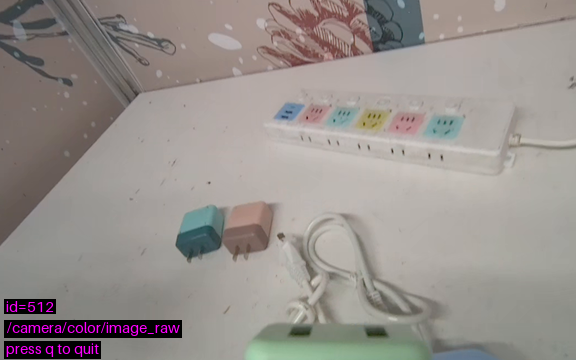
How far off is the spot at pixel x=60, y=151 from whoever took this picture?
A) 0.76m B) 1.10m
A)
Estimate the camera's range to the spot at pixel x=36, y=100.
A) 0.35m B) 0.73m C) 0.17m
B)
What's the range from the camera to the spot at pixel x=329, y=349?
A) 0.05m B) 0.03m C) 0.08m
C)
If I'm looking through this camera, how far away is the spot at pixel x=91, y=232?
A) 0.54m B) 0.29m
A)
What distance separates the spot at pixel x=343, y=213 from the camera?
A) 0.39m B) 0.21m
A)
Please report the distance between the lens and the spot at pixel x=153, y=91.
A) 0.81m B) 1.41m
A)
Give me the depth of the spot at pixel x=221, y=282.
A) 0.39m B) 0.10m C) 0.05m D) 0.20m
A)
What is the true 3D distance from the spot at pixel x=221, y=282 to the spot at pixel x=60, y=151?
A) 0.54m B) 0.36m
A)
